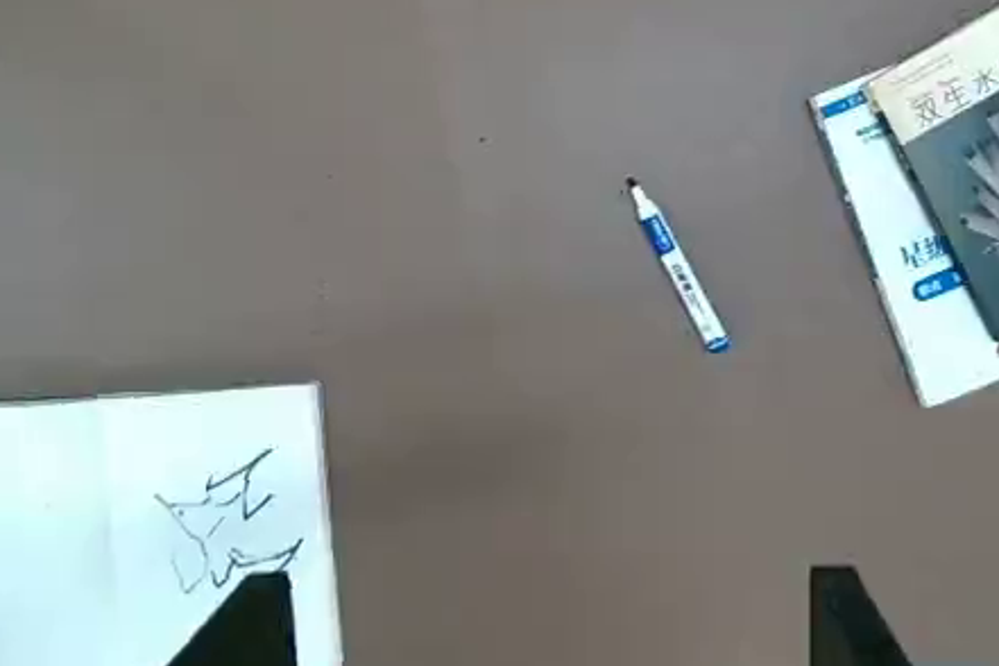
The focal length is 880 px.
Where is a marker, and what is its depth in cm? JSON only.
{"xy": [676, 268], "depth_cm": 61.3}
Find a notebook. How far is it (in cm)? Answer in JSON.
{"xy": [105, 547], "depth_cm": 60.4}
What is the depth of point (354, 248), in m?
0.611
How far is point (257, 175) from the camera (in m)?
0.605
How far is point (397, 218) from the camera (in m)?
0.612
